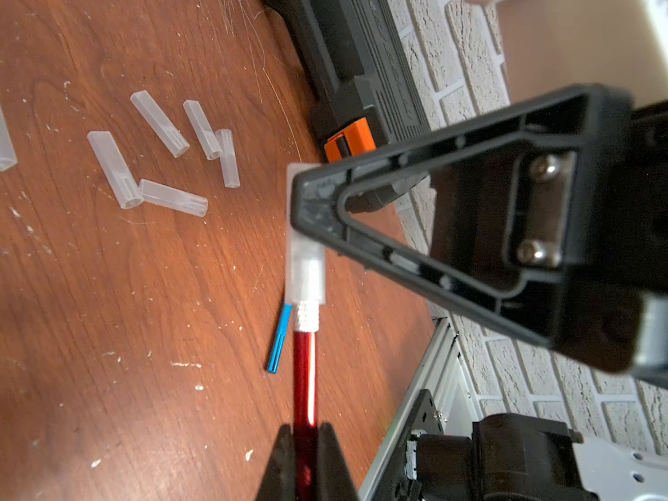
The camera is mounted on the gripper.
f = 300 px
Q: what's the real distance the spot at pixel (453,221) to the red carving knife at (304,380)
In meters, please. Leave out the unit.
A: 0.072
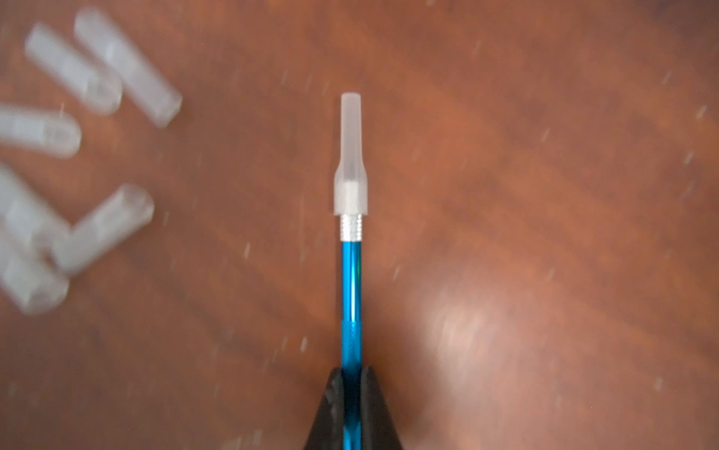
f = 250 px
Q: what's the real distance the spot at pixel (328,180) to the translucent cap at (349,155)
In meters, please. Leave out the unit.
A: 0.013
